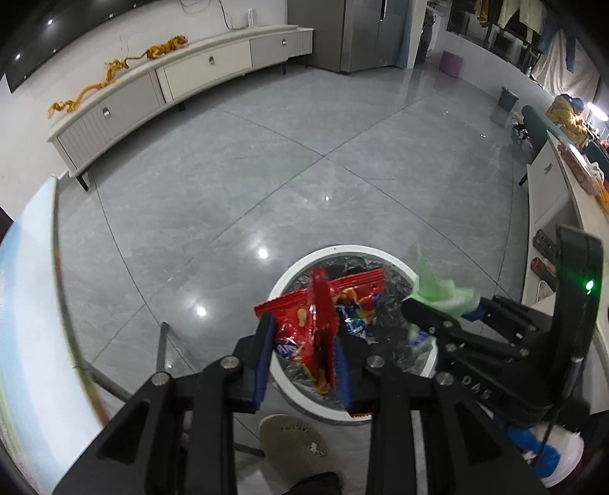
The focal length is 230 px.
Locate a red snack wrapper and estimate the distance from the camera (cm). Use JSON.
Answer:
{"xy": [315, 324], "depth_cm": 10.3}

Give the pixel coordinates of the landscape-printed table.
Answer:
(27,324)

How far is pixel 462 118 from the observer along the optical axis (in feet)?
3.908

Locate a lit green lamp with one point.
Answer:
(589, 285)

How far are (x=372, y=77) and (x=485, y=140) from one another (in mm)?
979

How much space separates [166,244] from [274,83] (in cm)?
126.3

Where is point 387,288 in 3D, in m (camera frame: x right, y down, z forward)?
(0.122, 0.045, 0.314)

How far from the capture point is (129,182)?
79.2cm

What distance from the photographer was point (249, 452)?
1.169ft

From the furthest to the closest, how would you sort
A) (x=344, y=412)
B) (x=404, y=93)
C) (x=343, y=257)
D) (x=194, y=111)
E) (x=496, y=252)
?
1. (x=404, y=93)
2. (x=194, y=111)
3. (x=496, y=252)
4. (x=343, y=257)
5. (x=344, y=412)

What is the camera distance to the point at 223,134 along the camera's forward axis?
36.24 inches

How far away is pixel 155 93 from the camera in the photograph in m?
0.800

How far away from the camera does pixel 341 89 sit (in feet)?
3.935

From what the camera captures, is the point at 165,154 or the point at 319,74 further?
the point at 319,74

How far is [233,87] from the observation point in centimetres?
119.7

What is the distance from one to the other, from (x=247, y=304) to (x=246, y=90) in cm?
131.6

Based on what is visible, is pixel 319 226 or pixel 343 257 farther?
pixel 319 226

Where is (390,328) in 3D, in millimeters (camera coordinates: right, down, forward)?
(135, 109, 325)

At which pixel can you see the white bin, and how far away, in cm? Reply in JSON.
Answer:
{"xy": [289, 392], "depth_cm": 24.7}

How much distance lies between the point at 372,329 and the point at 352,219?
0.408m

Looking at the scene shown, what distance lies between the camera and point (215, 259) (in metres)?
0.625
